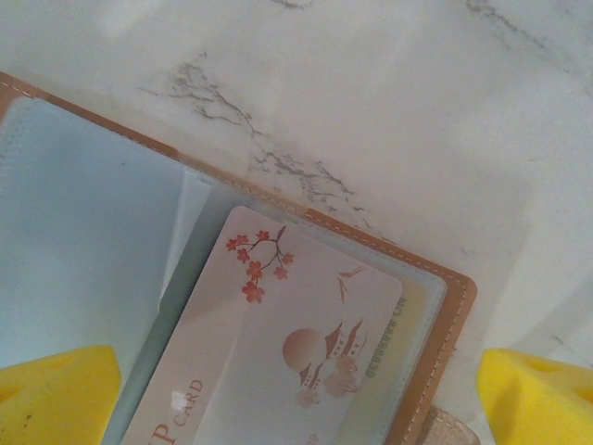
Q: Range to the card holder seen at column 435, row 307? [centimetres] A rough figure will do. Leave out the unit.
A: 11
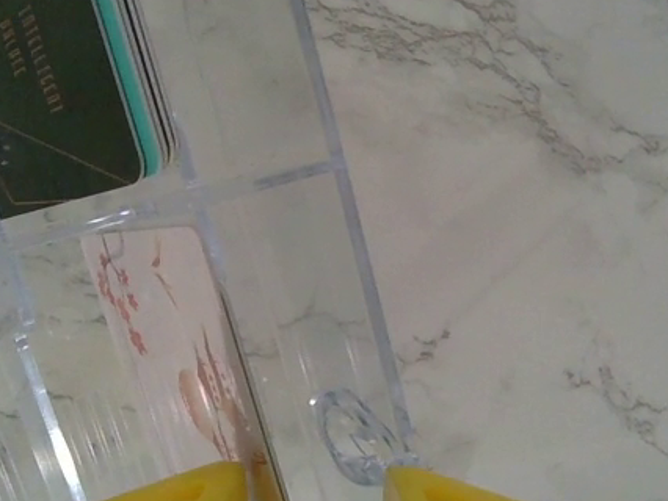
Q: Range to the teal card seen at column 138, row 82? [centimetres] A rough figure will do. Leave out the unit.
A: 8
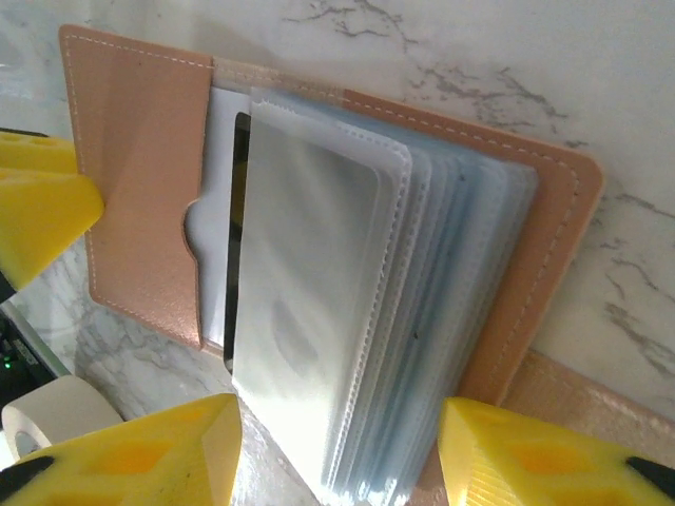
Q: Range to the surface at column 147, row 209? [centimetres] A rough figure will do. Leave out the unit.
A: 14
